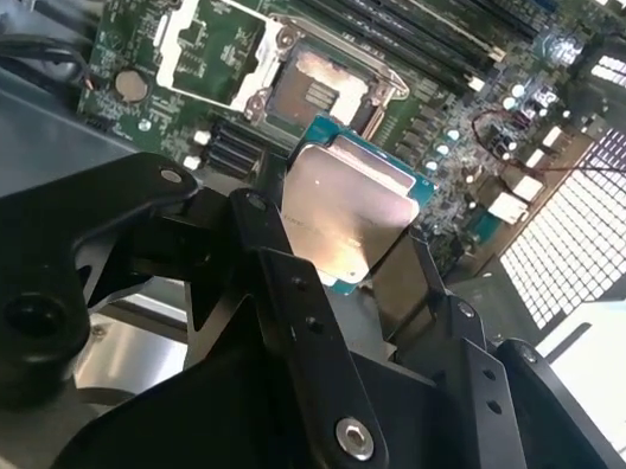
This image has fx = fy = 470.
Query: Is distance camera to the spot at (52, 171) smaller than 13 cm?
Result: no
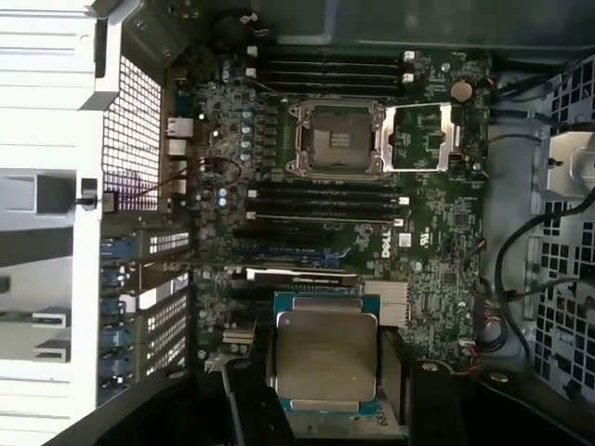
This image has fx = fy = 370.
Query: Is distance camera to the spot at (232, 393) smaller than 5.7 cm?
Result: no
